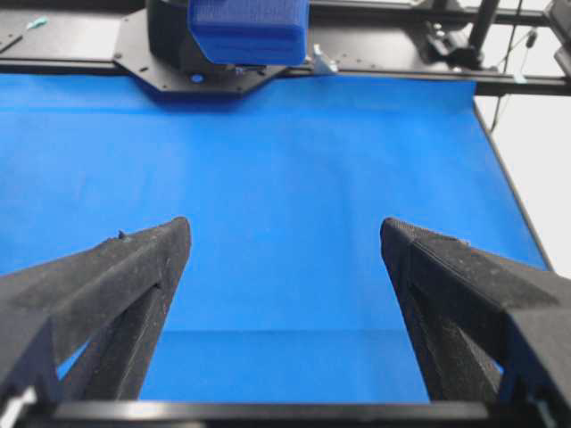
Q: Work out how far pixel x=43, y=280 is from the camera's viewpoint. Give it in mm. Just the number.
A: 107
Q: depth from camera for pixel x=430, y=146
Give it in mm. Just the number.
A: 601
Q: Tell me how far into the scene pixel x=76, y=79 sits, measured from the camera. Give it in mm. Just the number.
A: 624
Q: Which object lies further away from the lens, pixel x=36, y=288 or pixel x=145, y=51?
A: pixel x=145, y=51
Q: I want to know how far pixel x=552, y=327 is from pixel x=36, y=288. Give it in mm. Just the number.
A: 88
Q: How much distance separates the camera from pixel x=18, y=130? Give it in mm. Just the number.
A: 568
